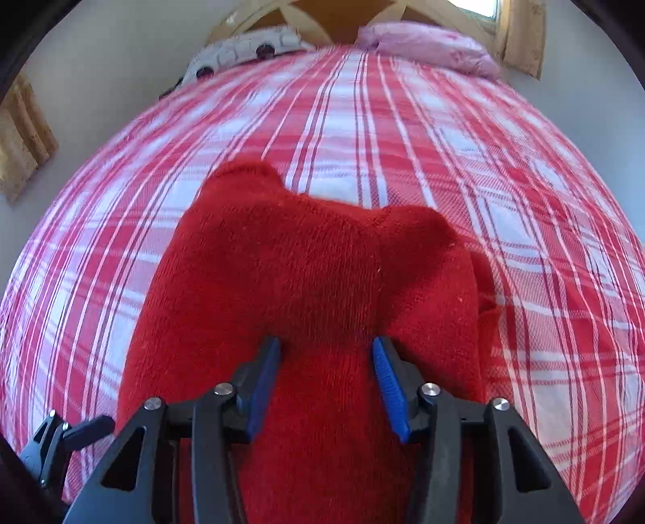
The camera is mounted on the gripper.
Can you tell how far the red knit garment seen at (306, 290) is from the camera?
(1) 8.1 in
(2) 2.8 in
(3) 13.7 in
(4) 4.7 in
(4) 4.7 in
how far is the red knit garment seen at (306, 290) from the surface at (367, 69) in real life
(1) 15.7 in
(2) 26.9 in
(2) 26.9 in
Quick one: depth of the surface at (502, 217)?
(1) 7.2 in
(2) 4.5 in
(1) 7.2 in
Compute the depth difference, the surface at (367, 69) minus the surface at (174, 152).
(1) 2.1 in
(2) 1.1 in
(3) 4.1 in
(4) 8.0 in
(4) 8.0 in
Measured from the camera, is the surface at (275, 324) farther than the surface at (487, 107)?
(1) No
(2) Yes
(1) No
What's the z-distance of the surface at (481, 300) from the camera?
(1) 9.5 in
(2) 3.1 in
(3) 5.4 in
(3) 5.4 in
depth of the surface at (352, 402)
(1) 4.2 in
(2) 1.7 in
(3) 1.1 in
(4) 2.6 in
(1) 4.2 in
